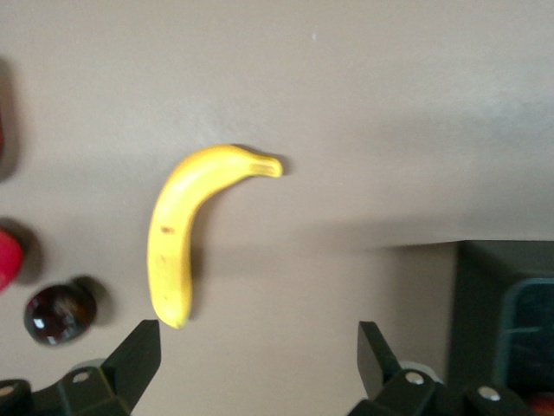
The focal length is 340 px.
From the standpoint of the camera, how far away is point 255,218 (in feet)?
1.023

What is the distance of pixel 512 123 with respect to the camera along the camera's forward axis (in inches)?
10.41

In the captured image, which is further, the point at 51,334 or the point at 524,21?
the point at 51,334

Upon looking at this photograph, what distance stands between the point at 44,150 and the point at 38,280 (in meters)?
0.142

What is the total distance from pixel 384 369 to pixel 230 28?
10.87 inches

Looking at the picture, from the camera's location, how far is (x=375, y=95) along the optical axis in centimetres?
27.4

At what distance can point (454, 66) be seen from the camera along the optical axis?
262 mm

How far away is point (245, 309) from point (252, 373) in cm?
7.3

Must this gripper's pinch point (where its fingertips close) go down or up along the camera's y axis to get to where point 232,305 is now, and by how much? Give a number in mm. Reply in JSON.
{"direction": "down", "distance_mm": 31}

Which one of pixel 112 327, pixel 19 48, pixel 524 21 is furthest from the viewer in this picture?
pixel 112 327

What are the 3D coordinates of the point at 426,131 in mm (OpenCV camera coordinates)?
(120, -66, 274)

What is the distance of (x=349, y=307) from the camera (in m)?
0.317

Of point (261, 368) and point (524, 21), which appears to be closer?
point (524, 21)

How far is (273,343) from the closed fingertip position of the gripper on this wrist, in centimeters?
18.7

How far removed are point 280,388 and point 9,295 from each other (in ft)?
1.033

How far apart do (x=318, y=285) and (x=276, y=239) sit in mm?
59

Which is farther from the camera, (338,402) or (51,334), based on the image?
(338,402)

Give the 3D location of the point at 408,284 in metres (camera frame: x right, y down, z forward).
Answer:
(0.117, 0.066, 0.305)

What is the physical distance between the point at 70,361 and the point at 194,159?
291 mm

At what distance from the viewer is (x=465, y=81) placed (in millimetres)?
263

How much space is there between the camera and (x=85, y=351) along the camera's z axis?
37.3 centimetres

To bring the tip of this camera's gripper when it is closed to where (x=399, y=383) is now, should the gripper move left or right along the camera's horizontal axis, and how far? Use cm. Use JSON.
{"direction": "right", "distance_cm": 4.7}

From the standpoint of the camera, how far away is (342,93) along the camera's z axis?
0.277 metres

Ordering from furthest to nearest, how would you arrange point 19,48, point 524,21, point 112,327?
point 112,327
point 19,48
point 524,21

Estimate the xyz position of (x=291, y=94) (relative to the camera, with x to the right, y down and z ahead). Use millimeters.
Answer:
(10, -99, 283)

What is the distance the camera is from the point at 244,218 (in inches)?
12.33

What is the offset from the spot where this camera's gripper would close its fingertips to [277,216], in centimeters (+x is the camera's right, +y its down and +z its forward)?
(0.8, -5.8, 14.4)
